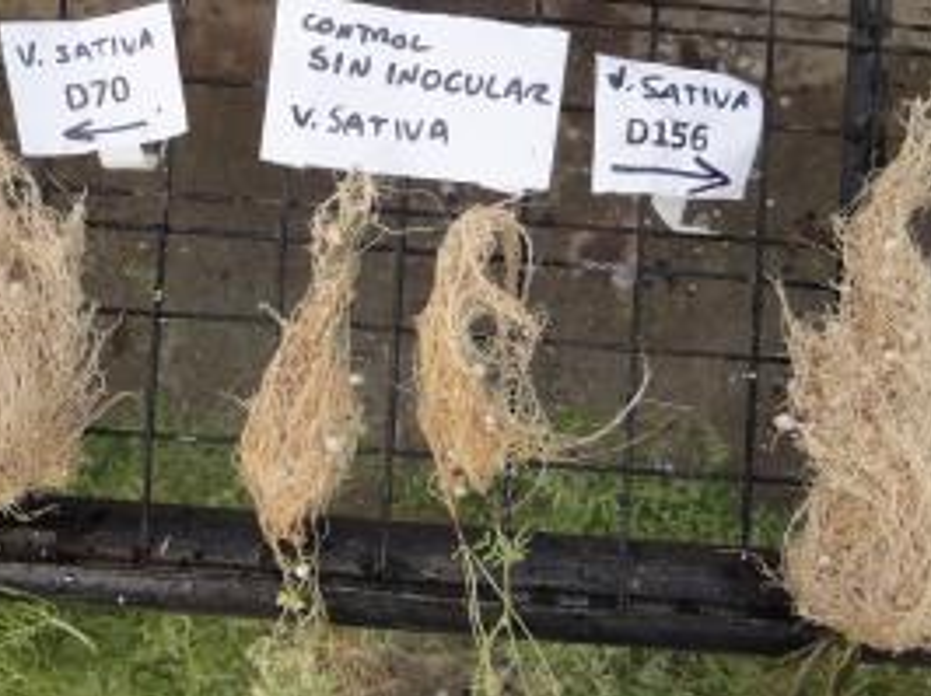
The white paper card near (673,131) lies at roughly 1.31 m from the camera.
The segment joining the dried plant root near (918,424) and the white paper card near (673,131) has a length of 0.21 m.
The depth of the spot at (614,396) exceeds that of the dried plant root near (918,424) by 0.33 m.
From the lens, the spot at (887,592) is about 1.19 m away.
